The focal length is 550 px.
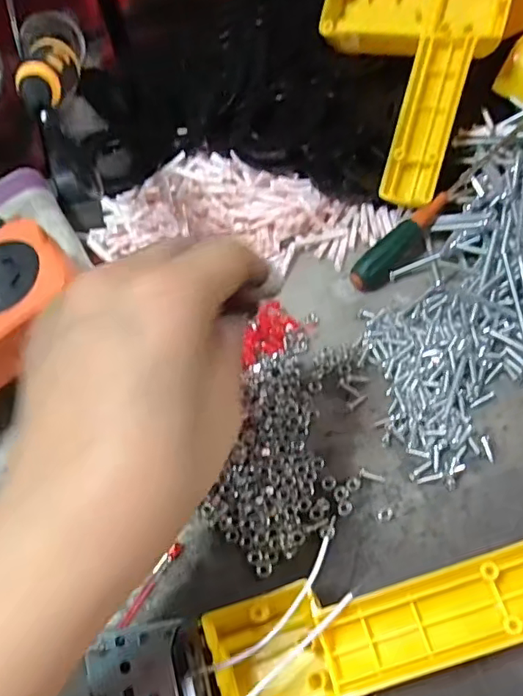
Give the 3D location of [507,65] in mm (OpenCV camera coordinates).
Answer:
(156, -177, 358)

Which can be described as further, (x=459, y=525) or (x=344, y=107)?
(x=344, y=107)

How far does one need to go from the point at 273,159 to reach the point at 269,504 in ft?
0.717

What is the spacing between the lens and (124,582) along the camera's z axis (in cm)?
15.3

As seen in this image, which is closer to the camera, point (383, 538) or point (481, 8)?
point (383, 538)

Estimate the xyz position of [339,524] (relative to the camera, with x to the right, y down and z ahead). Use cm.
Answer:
(3.8, 8.7, 26.2)

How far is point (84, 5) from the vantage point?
0.415 metres

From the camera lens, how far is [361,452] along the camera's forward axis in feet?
0.924

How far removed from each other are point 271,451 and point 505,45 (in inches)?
11.71

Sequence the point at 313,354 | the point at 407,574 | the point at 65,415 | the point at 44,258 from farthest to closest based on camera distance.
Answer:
the point at 313,354 > the point at 44,258 > the point at 407,574 > the point at 65,415

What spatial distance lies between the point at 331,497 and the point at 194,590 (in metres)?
0.079

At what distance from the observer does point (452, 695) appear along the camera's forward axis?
8.58 inches

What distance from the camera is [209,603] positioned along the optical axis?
0.251 m

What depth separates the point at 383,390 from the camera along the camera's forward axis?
0.978ft

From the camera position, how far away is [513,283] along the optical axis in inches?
11.91

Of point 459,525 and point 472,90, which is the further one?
point 472,90

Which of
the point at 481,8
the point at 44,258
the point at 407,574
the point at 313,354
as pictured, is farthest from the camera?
the point at 481,8

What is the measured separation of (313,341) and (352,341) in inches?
0.89

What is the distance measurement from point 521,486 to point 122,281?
0.700 ft

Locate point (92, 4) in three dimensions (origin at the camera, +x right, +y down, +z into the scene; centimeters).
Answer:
(-11.7, -23.8, 41.7)

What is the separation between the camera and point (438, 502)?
0.264m

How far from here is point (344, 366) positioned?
30.6 cm

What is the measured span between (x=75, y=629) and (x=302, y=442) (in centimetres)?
16.0
